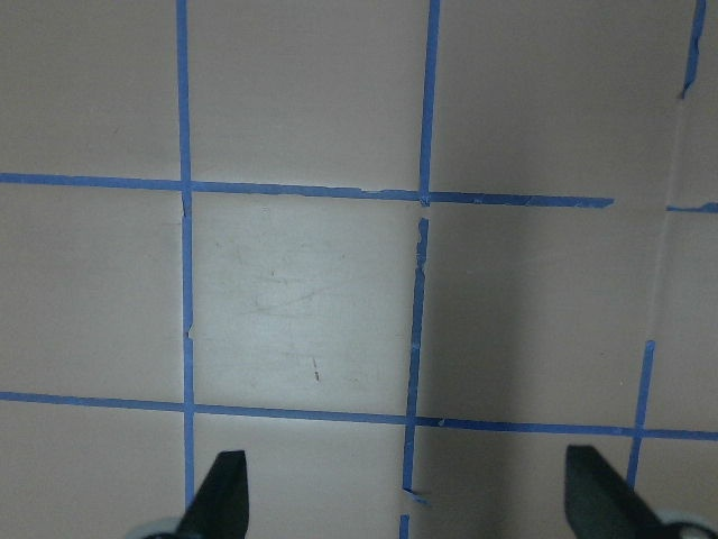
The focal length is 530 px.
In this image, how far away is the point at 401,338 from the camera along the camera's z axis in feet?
1.793

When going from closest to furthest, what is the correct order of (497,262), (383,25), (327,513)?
1. (383,25)
2. (497,262)
3. (327,513)

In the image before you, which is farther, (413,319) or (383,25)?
(413,319)

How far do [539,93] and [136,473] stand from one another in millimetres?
584

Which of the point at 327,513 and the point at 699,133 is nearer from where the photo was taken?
the point at 699,133

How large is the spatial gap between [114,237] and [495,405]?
432 mm

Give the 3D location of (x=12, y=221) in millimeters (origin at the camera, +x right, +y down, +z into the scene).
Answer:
(-363, -48, 534)

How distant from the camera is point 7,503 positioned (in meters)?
0.600

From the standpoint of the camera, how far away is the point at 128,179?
521mm

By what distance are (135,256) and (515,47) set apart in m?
0.425

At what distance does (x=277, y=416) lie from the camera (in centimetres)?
56.8

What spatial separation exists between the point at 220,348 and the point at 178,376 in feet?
0.186

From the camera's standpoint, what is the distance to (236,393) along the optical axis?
565 mm

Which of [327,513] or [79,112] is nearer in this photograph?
[79,112]

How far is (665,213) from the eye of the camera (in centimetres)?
51.3

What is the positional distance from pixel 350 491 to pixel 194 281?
286mm

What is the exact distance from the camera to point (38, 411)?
575 mm

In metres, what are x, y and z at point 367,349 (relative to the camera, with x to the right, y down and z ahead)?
(-0.001, 0.085, 0.550)

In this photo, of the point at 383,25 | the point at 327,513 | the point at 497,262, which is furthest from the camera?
the point at 327,513

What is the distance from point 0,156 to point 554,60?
0.548m

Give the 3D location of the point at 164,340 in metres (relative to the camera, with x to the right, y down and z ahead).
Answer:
(-0.215, 0.076, 0.555)

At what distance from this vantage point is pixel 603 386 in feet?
1.809

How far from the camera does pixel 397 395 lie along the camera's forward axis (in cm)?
55.9
